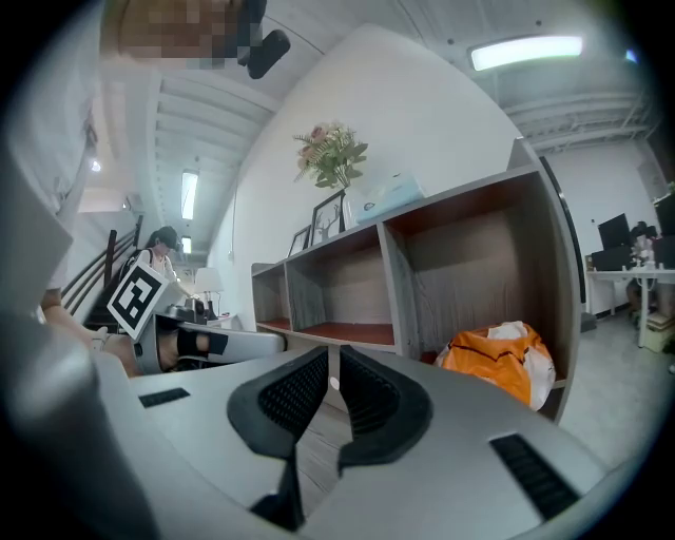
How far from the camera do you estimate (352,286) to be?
46.3 centimetres

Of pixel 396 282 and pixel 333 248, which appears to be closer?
pixel 396 282

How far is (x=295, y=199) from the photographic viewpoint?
70.2 cm

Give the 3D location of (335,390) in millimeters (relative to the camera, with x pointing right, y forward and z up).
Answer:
(-1, 495, -442)

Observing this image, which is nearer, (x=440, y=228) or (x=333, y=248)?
(x=440, y=228)

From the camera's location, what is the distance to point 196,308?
162mm

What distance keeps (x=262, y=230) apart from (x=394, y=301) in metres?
0.970

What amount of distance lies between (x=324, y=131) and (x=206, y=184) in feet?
8.641

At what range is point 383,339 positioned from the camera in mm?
283

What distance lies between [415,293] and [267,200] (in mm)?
1005

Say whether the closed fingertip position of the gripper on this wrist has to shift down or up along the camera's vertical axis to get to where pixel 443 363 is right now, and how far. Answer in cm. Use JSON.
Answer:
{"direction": "down", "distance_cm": 9.1}

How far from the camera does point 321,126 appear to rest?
293 mm

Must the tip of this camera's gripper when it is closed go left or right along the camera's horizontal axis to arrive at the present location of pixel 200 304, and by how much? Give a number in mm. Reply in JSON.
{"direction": "left", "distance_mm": 173}

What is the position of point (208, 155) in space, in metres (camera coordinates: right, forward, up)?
(-1.622, 1.438, 1.440)

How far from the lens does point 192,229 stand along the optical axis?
8.219 feet

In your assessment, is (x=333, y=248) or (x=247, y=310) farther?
(x=247, y=310)

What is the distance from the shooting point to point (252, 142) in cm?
149.5

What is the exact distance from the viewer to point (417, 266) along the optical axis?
1.113 ft

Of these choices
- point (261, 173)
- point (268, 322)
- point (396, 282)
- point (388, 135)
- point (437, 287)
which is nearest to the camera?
point (396, 282)

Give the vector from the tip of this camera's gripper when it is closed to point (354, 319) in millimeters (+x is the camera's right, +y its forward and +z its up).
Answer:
(62, 348, -95)

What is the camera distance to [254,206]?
111.3 centimetres

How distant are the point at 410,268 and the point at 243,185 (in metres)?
1.871

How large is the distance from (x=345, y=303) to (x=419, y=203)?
13.78 inches

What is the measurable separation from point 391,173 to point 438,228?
7.78 inches

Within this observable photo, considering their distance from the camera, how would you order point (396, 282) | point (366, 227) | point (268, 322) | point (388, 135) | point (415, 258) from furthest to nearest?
point (268, 322), point (388, 135), point (415, 258), point (366, 227), point (396, 282)

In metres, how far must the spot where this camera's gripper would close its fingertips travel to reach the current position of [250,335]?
0.082

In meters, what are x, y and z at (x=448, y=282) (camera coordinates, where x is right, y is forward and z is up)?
(0.235, 0.292, -0.028)
